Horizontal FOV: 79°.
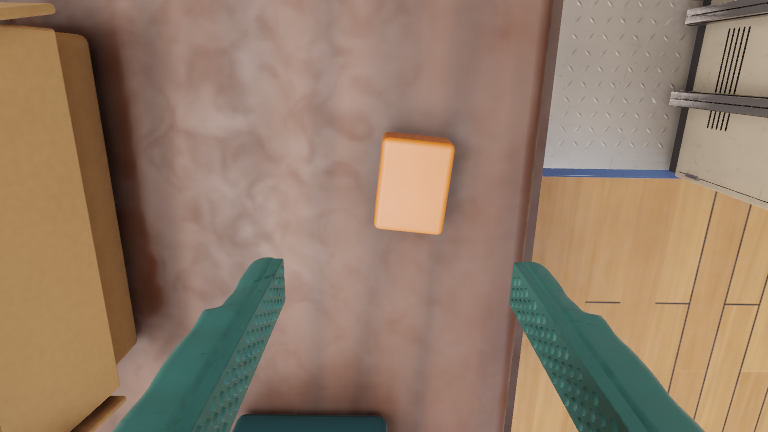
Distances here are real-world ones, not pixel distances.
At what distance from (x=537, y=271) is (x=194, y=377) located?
10.8 cm

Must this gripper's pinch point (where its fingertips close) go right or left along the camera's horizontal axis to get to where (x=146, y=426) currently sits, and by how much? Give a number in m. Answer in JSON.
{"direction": "left", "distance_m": 0.048}

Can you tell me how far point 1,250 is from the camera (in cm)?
21.9

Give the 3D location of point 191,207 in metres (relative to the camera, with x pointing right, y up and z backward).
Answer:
(-0.135, 0.006, -0.324)

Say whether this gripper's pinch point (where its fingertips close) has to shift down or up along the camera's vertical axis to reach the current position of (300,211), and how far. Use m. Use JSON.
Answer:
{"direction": "up", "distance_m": 0.027}

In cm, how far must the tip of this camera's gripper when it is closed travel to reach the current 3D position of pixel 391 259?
17.0

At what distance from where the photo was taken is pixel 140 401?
9.2 centimetres

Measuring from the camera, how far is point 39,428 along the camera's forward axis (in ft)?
0.808

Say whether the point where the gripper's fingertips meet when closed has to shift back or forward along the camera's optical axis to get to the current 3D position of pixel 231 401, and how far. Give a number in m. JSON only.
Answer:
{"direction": "back", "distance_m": 0.059}

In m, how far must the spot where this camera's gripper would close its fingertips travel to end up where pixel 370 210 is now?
0.161

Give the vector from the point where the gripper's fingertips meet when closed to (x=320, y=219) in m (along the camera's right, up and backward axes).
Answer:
(-0.050, 0.021, -0.160)

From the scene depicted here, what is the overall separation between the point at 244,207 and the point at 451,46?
176mm

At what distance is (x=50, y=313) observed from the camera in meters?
0.248

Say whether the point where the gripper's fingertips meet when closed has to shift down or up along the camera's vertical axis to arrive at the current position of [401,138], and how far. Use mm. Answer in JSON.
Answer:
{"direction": "up", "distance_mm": 71}

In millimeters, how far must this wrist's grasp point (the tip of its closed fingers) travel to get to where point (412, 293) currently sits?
182

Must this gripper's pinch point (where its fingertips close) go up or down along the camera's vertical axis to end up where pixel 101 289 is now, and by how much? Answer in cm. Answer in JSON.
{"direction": "down", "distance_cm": 2.1}

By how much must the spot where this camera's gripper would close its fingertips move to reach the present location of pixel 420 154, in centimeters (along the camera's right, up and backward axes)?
(1.7, 6.1, -11.6)

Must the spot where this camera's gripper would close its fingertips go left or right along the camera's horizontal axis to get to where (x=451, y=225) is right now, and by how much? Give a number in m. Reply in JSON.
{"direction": "right", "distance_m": 0.043}

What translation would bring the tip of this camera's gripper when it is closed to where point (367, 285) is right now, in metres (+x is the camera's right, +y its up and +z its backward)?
(-0.017, -0.028, -0.176)

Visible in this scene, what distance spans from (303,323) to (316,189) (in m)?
0.106
